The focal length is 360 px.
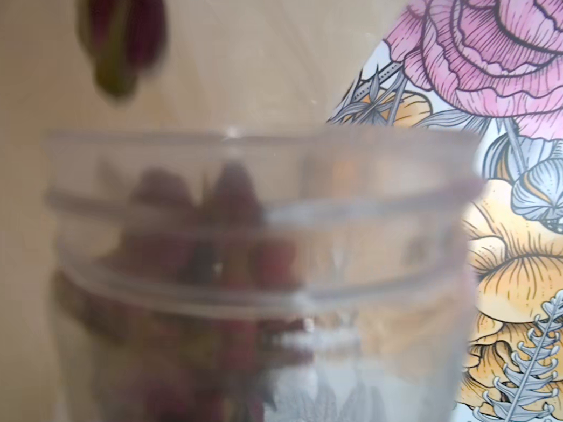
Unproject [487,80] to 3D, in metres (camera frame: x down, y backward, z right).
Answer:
(-0.091, -0.305, 0.157)

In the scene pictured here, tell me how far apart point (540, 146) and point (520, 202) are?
4.5 cm

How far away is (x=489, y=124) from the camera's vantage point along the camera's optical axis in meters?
0.316

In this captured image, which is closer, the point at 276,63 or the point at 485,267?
the point at 276,63

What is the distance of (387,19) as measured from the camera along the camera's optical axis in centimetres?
14.7

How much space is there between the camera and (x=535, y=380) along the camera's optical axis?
1.278 feet

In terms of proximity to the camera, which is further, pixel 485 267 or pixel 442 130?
pixel 485 267

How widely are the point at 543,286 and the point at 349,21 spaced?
1.077ft

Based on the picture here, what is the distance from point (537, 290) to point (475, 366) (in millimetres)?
110

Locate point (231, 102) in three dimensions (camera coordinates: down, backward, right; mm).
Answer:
(-35, -133, -19)

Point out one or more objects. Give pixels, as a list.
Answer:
- clear jar (250, 279)

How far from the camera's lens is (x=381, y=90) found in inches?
13.06

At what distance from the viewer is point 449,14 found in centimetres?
29.8

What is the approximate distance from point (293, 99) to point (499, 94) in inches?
9.39

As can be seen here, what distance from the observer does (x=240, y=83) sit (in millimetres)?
133

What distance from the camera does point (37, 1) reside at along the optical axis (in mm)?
123

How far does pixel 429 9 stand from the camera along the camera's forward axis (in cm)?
30.0

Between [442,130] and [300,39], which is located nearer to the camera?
[300,39]
